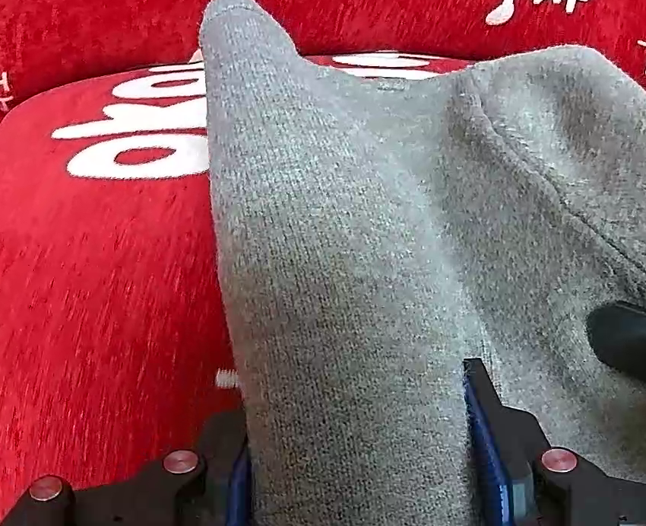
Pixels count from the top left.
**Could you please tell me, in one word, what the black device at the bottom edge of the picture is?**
Gripper

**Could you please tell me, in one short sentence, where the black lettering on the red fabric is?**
The lettering on the red fabric is actually white, and the clearest part is at the upper left.

**What is the distance between the camera and the red sofa cover at pixel x=61, y=263 (millimeters)? Format: JSON**
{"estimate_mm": 239}

**Find the real distance, not the image one, between the surface at x=532, y=126 and the red sofa cover at pixel x=61, y=263. [millimeters] Format: JSON**
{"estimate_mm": 251}

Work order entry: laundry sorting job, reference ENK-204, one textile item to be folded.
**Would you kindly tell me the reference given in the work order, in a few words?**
The reference is ENK-204.

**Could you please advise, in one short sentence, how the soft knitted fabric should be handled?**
Please hold it gently and avoid pulling hard, so the knit does not stretch or snag.

